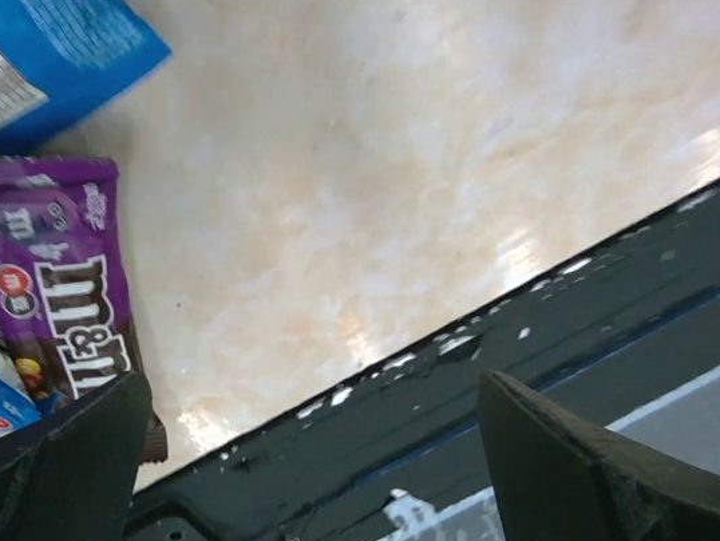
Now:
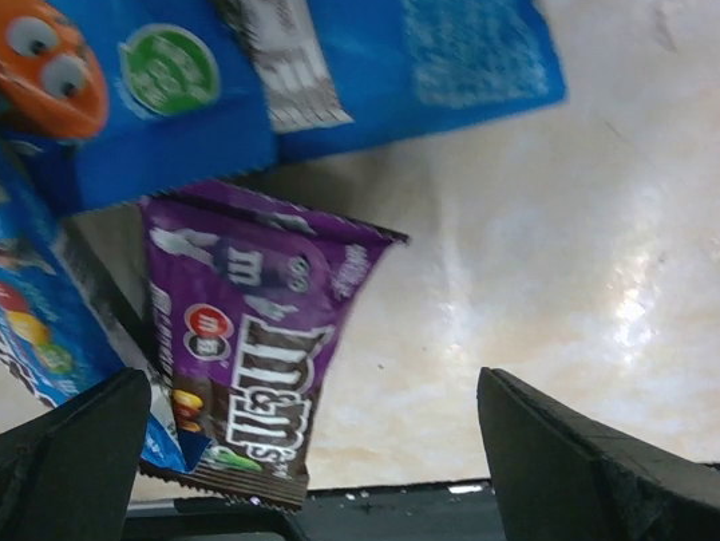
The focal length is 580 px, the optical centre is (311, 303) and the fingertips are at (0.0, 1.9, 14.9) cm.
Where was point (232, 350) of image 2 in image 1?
[38, 299]
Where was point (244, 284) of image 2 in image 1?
[24, 238]
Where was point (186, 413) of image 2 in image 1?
[33, 382]
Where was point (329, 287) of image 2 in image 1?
[84, 221]
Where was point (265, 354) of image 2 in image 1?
[63, 292]
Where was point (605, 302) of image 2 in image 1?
[302, 193]
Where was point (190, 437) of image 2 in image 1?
[44, 402]
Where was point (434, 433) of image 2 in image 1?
[253, 359]
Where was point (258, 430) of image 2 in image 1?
[96, 380]
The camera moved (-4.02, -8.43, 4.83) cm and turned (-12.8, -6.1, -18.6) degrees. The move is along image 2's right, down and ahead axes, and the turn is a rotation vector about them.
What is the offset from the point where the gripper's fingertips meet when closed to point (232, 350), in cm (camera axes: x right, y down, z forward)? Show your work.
In image 1: (38, 299)
Lens distortion: small
Corrected for the turn = (38, 299) rotated by (12.8, 6.1, 18.6) degrees = (136, 94)
Parallax in y = 94 − 350 = -256 px
Pixels from centre = 94 − 303 = -209 px
Depth = (focal length × move down − pixels from centre × move ahead) ÷ parallax = (580 × (-8.43) − (-209) × 4.83) ÷ (-256) = (-4889.4 − (-1009.47)) ÷ (-256) = -3879.93 ÷ (-256) = 15.2 cm
Right of the camera = (x − centre x) × depth ÷ focal length = (232 − 311) × 15.2 ÷ 580 = -2.1 cm
Down from the camera = (y − centre y) × depth ÷ focal length = (350 − 303) × 15.2 ÷ 580 = 1.2 cm
From the fingertips = (right, down, depth) − fingertips = (-2.1, 1.2, 15.2) − (0.0, 1.9, 14.9) = (-2.1, -0.7, 0.3) cm
Would the fingertips close on that exact spot? maybe
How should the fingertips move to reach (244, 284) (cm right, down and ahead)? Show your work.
In image 1: (24, 238)
Lens distortion: small
Corrected for the turn = (24, 238) rotated by (12.8, 6.1, 18.6) degrees = (137, 27)
Parallax in y = 27 − 284 = -257 px
Pixels from centre = 27 − 303 = -276 px
Depth = (focal length × move down − pixels from centre × move ahead) ÷ parallax = (580 × (-8.43) − (-276) × 4.83) ÷ (-257) = (-4889.4 − (-1333.08)) ÷ (-257) = -3556.32 ÷ (-257) = 13.8 cm
Right of the camera = (x − centre x) × depth ÷ focal length = (244 − 311) × 13.8 ÷ 580 = -1.6 cm
Down from the camera = (y − centre y) × depth ÷ focal length = (284 − 303) × 13.8 ÷ 580 = -0.5 cm
From the fingertips = (right, down, depth) − fingertips = (-1.6, -0.5, 13.8) − (0.0, 1.9, 14.9) = (-1.6, -2.4, -1.1) cm
Would the fingertips close on that exact spot? no
